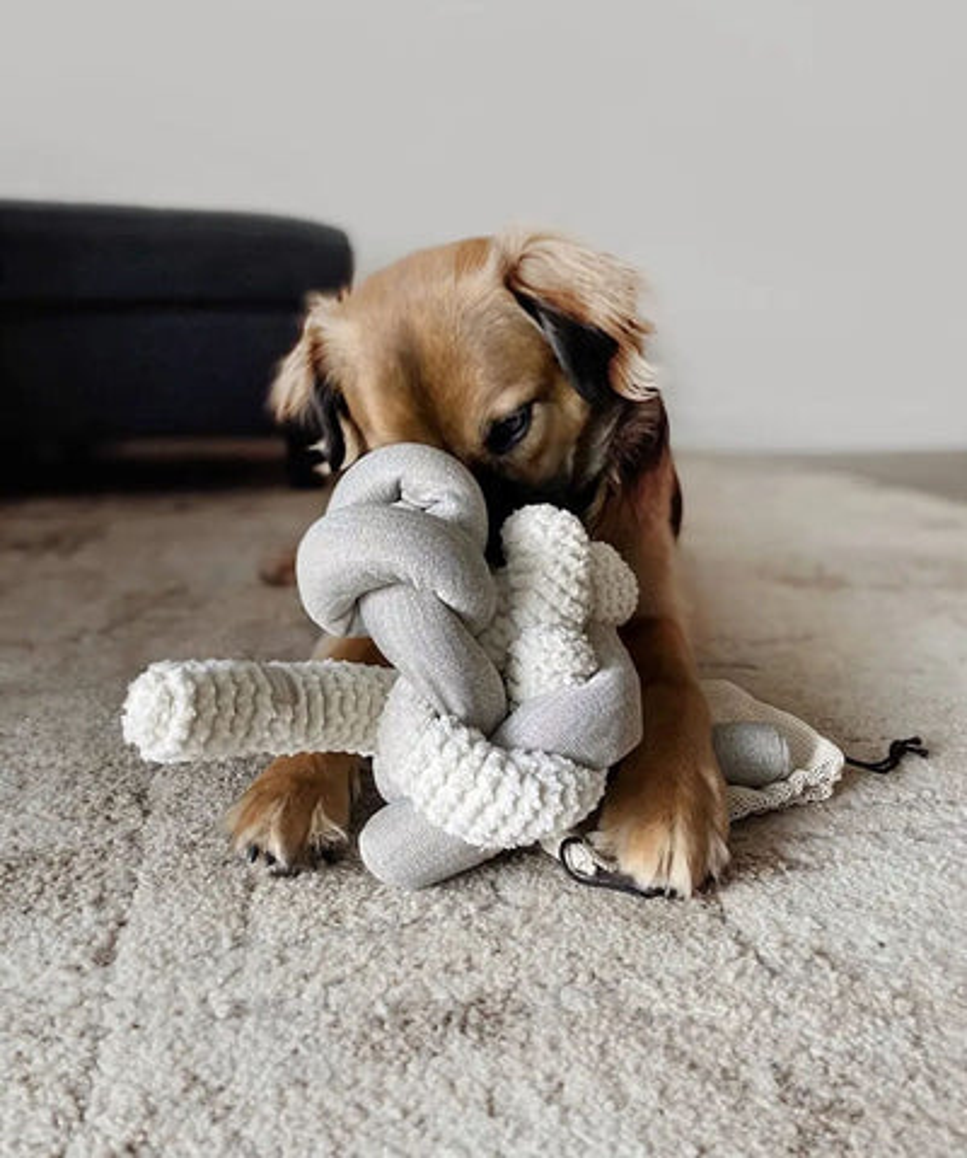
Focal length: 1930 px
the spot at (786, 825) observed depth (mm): 978
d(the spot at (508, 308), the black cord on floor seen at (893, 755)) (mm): 357
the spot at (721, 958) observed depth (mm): 859
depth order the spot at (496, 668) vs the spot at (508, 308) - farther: spot at (508, 308)
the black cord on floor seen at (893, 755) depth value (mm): 1063
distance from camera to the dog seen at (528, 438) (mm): 1154
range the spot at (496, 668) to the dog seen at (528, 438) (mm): 268
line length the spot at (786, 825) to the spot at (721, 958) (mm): 135
